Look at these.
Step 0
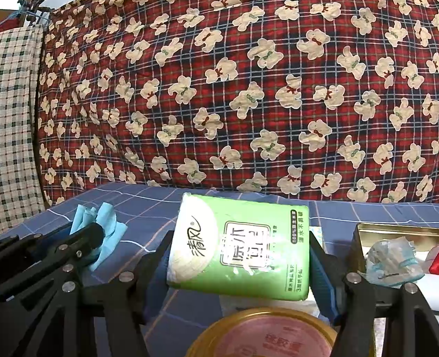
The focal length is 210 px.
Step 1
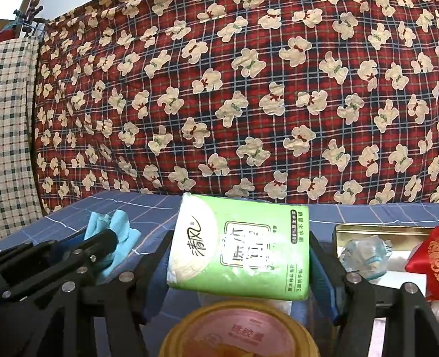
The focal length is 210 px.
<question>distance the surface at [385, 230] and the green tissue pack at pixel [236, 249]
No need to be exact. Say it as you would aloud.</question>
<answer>Twenty-seven centimetres.</answer>
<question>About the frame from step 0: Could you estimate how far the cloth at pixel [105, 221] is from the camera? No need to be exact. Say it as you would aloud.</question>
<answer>Fifteen centimetres.</answer>
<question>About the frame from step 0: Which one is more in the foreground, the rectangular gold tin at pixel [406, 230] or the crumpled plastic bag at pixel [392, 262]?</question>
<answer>The crumpled plastic bag.</answer>
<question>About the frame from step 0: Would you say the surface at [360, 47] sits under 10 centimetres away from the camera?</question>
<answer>No.</answer>
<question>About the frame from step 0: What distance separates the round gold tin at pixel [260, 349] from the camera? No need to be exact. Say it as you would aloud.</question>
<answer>Ten centimetres.</answer>
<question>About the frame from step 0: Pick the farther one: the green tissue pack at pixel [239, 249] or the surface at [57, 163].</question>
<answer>The surface at [57, 163].</answer>
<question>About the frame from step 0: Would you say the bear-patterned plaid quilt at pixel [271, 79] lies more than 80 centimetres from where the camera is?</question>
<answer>No.</answer>
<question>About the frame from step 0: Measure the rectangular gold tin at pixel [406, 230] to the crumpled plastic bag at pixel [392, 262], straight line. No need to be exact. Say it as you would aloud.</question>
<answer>Seventeen centimetres.</answer>
